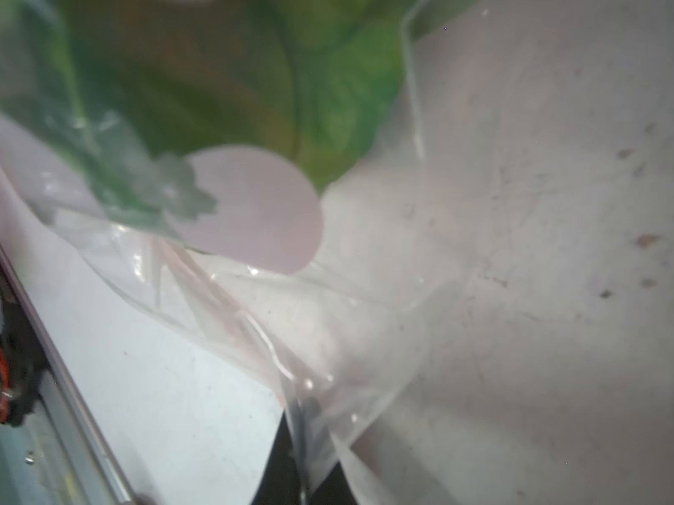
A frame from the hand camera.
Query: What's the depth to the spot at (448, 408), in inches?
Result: About 4 inches from the camera.
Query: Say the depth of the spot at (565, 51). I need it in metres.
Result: Somewhere near 0.08 metres.
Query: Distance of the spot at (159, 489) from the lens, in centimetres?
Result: The depth is 14 centimetres.
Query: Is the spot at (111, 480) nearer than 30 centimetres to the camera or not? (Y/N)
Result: Y.
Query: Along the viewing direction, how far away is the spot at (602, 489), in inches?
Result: Close to 3 inches.
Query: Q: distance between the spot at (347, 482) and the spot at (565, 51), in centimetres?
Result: Around 11 centimetres, point to point.
